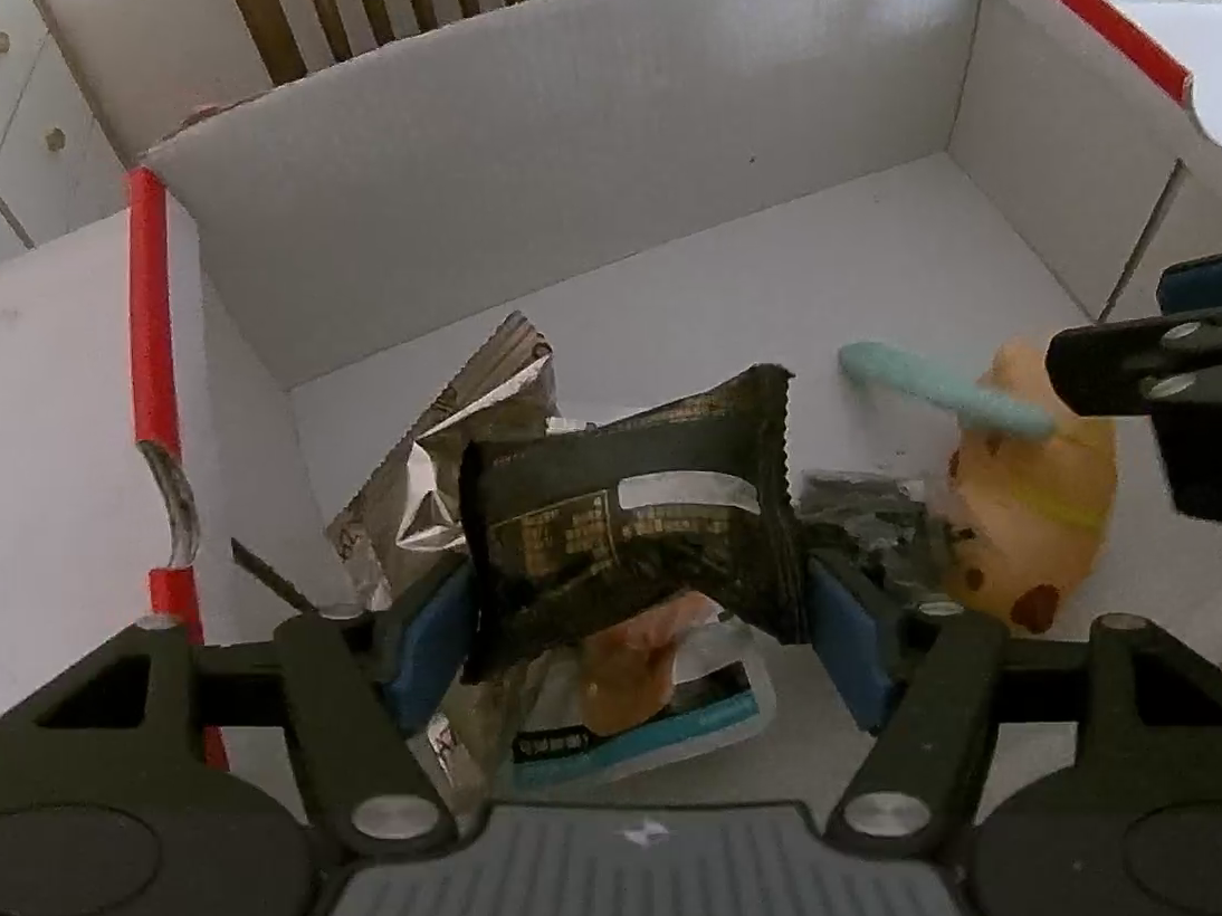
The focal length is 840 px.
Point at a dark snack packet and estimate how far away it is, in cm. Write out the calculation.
Location: (592, 525)
Edges: (466, 540), (788, 502)
Size in pixels = √((788 − 466)² + (540 − 502)²) = 324 px
Physical size ≈ 5.6 cm
Depth = focal length × physical size / size in pixels = 840 × 5.6 / 324 = 14.5 cm
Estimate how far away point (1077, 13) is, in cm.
21.6
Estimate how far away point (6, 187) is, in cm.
59.8
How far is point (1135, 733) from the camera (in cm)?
6.3
